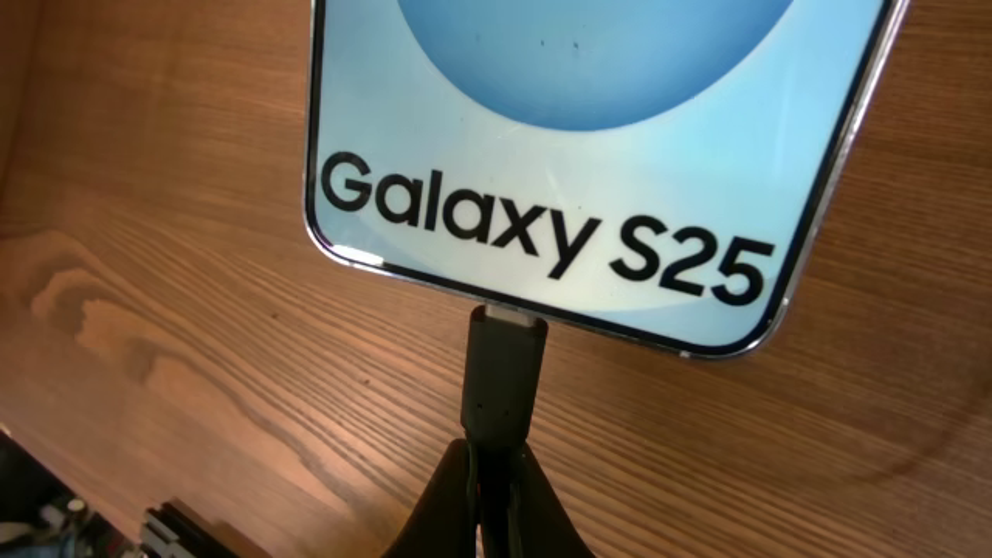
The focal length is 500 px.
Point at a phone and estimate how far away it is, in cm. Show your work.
Position in the image: (577, 154)
Edge pixels: (306, 179), (837, 179)
Apparent span = 837 − 306 = 531 px
Real span ≈ 6.9 cm
Depth = focal length × real span / apparent span = 500 × 6.9 / 531 = 6.5 cm
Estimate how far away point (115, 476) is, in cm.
48.5
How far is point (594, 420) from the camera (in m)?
0.294
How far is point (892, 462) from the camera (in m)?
0.236
